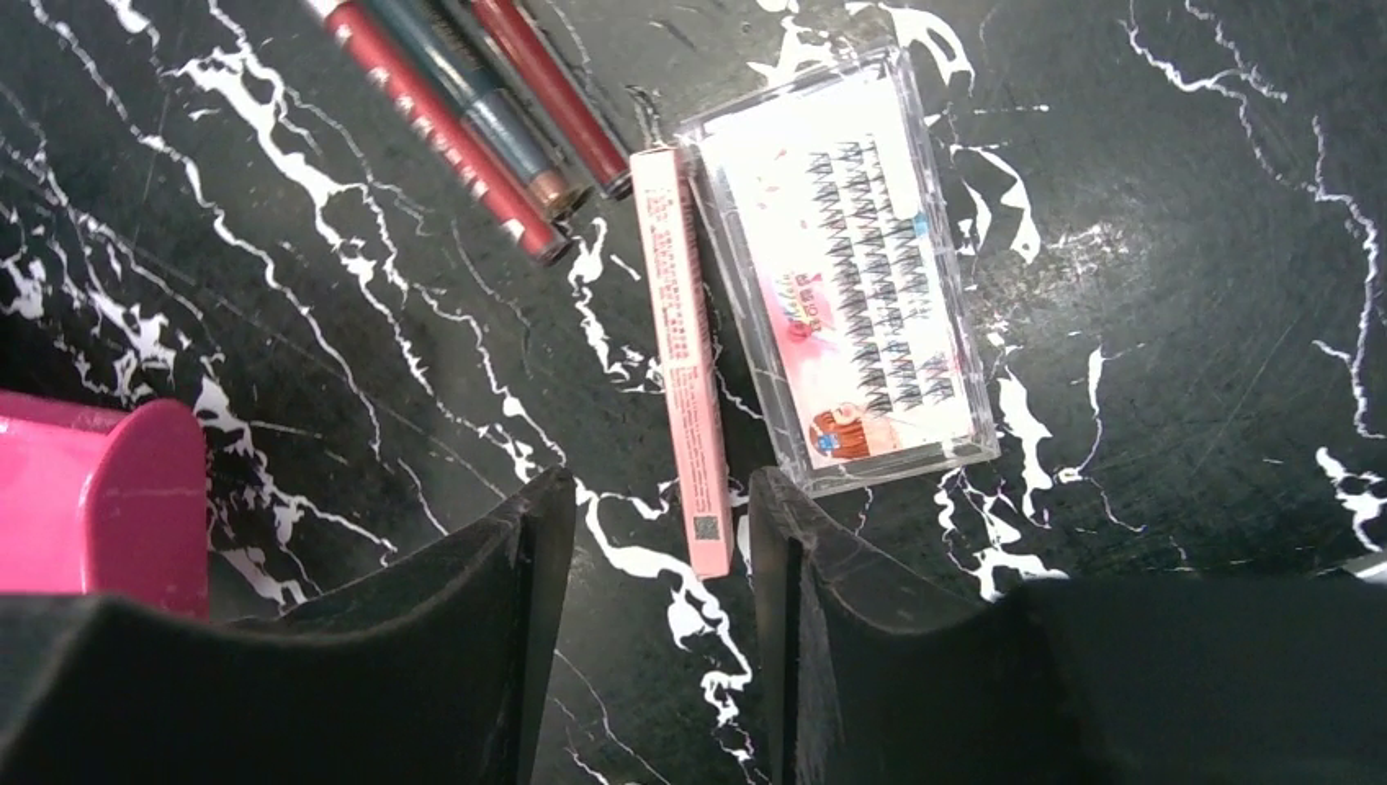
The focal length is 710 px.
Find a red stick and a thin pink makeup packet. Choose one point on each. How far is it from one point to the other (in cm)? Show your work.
Red stick: at (450, 138), depth ≈ 20.9 cm
Thin pink makeup packet: at (656, 180), depth ≈ 19.6 cm
Gap across the image ≈ 6.4 cm
Depth gap = 20.9 − 19.6 = 1.3 cm
Distance = √(gap across the image² + depth gap²) = √(6.4² + 1.3²) = 6.5 cm
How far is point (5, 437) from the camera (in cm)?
18.3
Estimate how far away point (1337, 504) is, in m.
0.203
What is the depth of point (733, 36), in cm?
19.9
